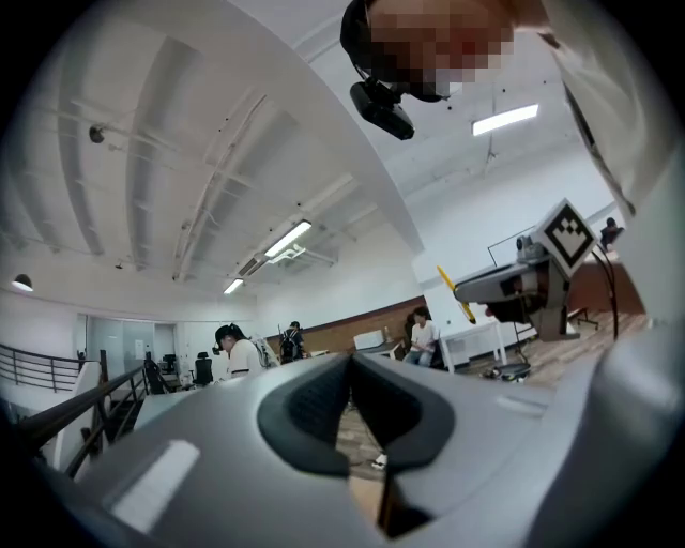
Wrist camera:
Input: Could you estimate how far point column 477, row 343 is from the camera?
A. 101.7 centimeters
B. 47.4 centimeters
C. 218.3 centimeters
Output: C
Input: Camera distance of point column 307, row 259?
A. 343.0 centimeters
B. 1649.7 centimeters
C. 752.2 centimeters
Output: A
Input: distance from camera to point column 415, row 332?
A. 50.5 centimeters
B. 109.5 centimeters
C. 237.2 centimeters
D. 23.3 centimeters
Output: C
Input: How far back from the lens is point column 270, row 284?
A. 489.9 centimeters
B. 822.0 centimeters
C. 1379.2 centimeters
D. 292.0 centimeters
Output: A
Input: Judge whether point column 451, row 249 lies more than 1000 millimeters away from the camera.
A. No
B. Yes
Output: B
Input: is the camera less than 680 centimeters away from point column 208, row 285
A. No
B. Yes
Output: B
